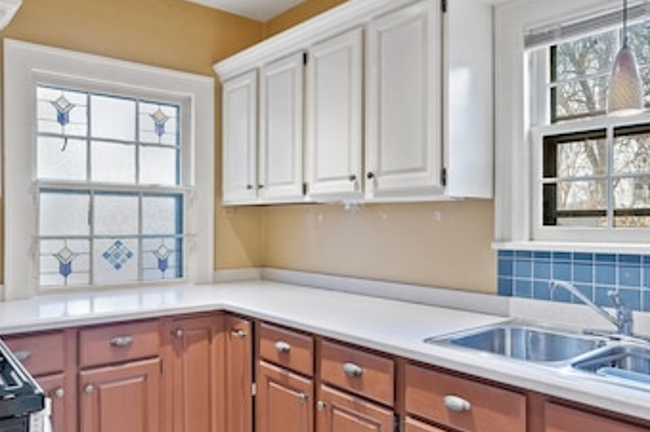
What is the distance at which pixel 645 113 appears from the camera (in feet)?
6.37

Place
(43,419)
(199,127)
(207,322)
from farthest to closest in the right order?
1. (199,127)
2. (207,322)
3. (43,419)

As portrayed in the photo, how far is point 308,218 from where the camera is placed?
3.33m

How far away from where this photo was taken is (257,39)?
3691 mm

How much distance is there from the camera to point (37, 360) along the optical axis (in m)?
2.19

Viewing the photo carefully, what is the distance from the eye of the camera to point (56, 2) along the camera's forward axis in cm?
292

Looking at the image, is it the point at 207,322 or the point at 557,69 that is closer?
the point at 557,69

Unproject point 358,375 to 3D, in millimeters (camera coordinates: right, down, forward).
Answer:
(119, 563, 1936)

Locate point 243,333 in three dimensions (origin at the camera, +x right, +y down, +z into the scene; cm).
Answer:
(-37, 54, 254)

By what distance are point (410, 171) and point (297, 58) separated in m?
0.96

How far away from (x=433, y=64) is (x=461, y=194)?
516mm

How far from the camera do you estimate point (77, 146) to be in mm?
3027

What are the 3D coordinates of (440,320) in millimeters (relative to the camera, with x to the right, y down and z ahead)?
(460, 416, 2189)

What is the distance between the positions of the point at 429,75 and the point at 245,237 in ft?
6.06

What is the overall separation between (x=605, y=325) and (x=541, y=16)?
1.19 meters

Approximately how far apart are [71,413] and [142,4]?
2210 mm

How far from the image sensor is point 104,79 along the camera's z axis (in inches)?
119

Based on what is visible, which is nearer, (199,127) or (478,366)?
(478,366)

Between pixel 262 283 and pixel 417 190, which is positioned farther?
pixel 262 283

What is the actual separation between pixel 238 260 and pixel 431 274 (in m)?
1.44

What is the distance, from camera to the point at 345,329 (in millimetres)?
2011

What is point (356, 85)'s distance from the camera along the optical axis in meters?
2.50

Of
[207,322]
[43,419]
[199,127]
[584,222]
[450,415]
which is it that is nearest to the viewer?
[43,419]
